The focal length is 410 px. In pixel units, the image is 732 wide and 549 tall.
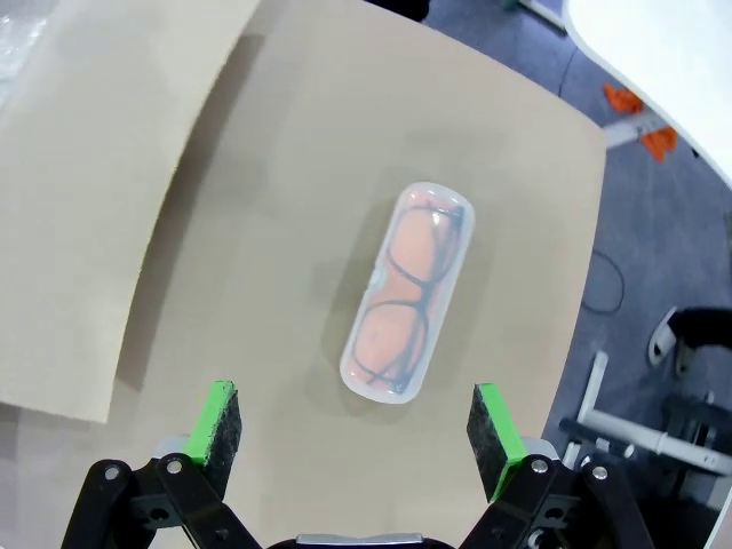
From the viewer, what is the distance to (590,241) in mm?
363

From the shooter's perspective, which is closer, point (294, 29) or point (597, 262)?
point (294, 29)

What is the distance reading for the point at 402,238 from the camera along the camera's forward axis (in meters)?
0.316

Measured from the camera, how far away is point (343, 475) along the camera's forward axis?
30.3 centimetres

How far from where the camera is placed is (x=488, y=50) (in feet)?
4.524

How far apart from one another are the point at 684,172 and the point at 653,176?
31.6 cm

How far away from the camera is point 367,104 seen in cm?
31.2

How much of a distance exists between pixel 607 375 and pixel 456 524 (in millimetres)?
1399

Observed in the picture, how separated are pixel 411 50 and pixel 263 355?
0.281 metres

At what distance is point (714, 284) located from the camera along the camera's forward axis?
1.640m

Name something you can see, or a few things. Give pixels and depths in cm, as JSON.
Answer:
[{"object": "case", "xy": [408, 292], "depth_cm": 31.6}]

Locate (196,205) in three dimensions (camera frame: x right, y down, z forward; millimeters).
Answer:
(-124, -56, 281)

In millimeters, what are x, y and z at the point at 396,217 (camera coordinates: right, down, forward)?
(22, -48, 307)

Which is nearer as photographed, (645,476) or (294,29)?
(294,29)

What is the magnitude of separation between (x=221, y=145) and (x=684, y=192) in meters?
2.164

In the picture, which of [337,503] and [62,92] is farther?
[337,503]

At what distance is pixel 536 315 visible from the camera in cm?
34.5

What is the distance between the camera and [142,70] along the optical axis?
21.3 cm
